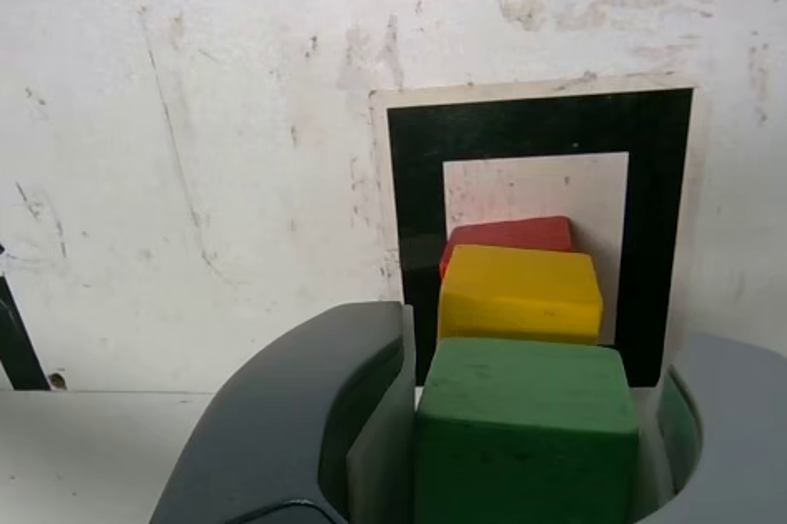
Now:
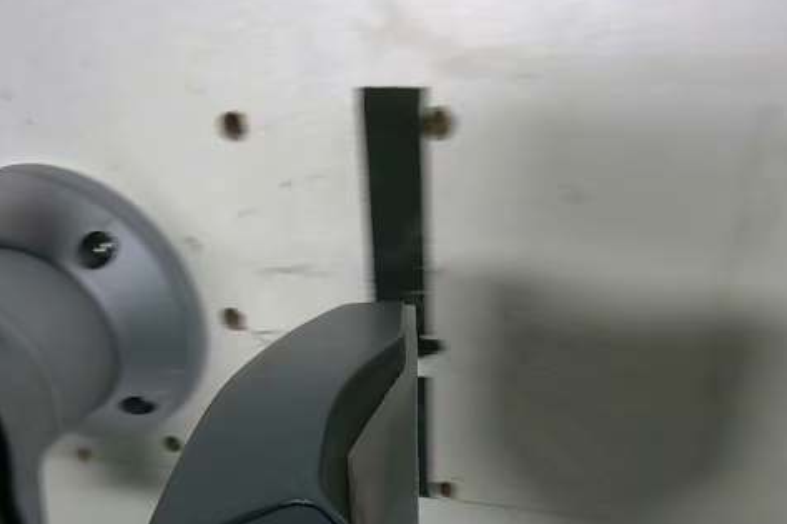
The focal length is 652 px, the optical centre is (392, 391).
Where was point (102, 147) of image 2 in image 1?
out of view
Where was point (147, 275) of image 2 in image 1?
out of view
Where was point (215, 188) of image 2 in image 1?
out of view
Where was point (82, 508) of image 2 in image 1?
out of view
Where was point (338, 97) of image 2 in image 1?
out of view
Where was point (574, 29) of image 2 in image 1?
out of view
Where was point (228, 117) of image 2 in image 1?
out of view
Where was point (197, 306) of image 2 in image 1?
out of view
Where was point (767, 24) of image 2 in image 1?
out of view
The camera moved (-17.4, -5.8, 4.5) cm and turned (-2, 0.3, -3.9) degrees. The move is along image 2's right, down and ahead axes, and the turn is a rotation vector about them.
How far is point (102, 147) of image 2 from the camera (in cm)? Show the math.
Match in image 1: out of view, so can't triangulate
Estimated depth ≈ 20.8 cm
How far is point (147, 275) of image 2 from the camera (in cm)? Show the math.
Match in image 1: out of view, so can't triangulate
Estimated depth ≈ 21.7 cm
